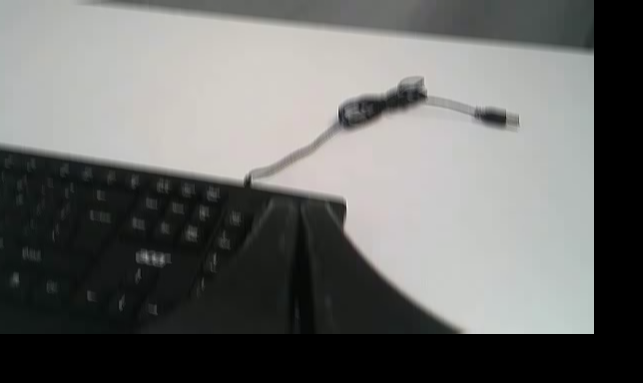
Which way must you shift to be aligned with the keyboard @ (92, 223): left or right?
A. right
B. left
B
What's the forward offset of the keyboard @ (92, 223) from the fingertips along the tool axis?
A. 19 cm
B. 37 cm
A
